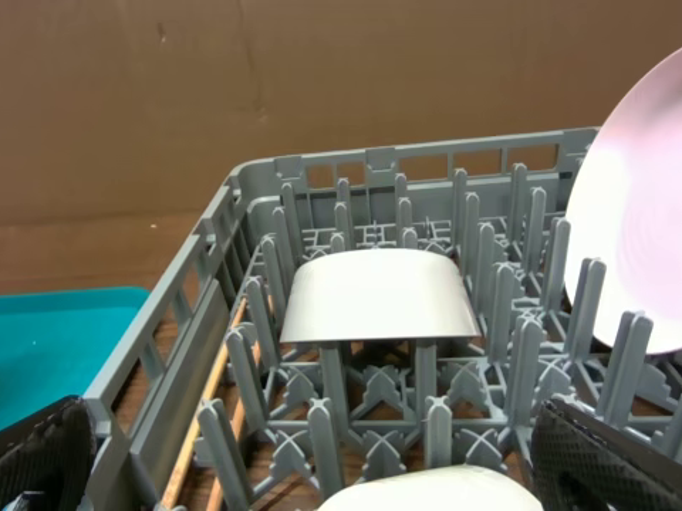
From this vantage point, how far off is the spot at column 77, row 90 in m? Tell me briefly.
Depth: 0.562 metres.

What's the z-distance of the spot at column 485, row 330 from the camera in m? Tell me briefly.
I'd say 0.355 metres.

Now determine: the spot at column 387, row 383 or the spot at column 14, row 175, which is farther from the camera? Tell me briefly.
The spot at column 14, row 175 lies farther out.

please estimate depth for the spot at column 237, row 453
I need it in m. Tell me briefly.
About 0.228 metres from the camera.

